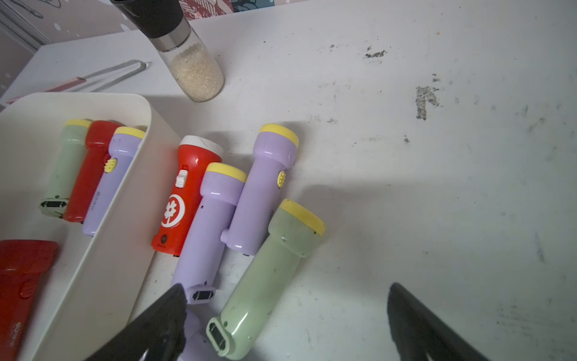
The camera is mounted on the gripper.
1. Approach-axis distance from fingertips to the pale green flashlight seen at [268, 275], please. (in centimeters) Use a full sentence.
Looking down the gripper's axis, the fingertips are behind the pale green flashlight seen at [268, 275] by 4.9 cm.
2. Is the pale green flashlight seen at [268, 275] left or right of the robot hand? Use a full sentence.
Relative to the gripper, the pale green flashlight seen at [268, 275] is on the left.
